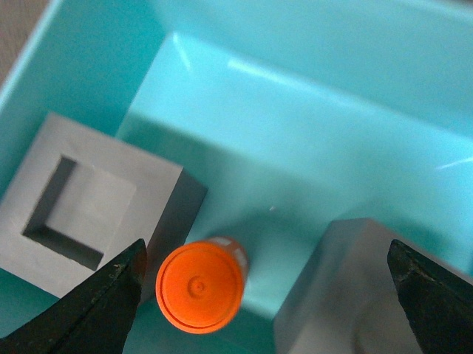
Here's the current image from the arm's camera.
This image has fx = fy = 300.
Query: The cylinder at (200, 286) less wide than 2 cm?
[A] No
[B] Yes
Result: A
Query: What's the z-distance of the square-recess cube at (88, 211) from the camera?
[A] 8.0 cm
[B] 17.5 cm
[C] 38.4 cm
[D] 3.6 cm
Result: B
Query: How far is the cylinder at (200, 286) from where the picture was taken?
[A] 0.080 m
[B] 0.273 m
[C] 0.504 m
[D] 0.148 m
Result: D
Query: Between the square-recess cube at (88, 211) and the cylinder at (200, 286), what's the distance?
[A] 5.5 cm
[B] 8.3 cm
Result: B
